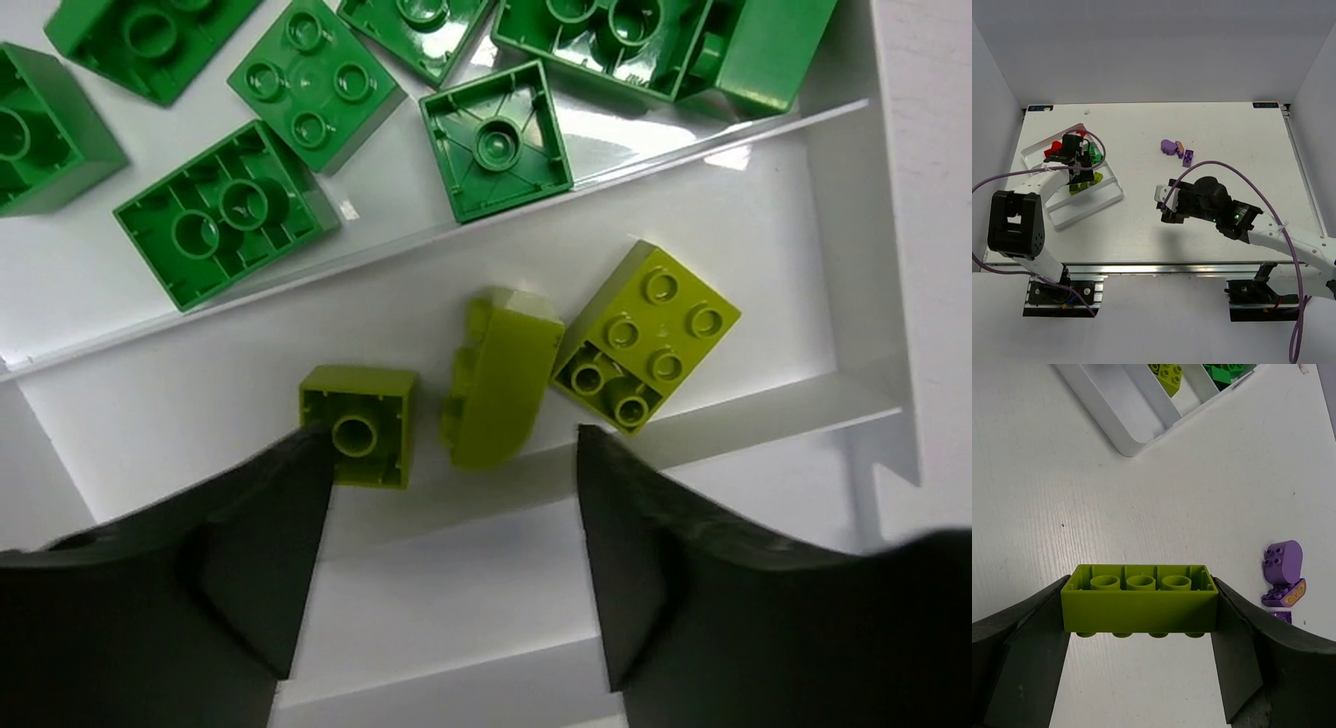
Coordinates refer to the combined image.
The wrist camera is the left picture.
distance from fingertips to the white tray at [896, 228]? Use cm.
11.9 centimetres
